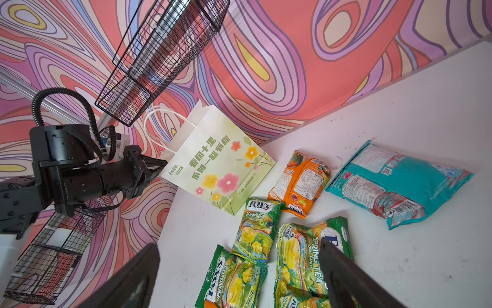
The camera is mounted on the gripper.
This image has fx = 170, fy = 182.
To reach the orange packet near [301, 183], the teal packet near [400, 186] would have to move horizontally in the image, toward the left.
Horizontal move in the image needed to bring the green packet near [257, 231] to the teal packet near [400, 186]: right.
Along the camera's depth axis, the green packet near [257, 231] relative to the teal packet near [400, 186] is farther.
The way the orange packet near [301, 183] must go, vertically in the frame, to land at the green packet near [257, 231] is down.
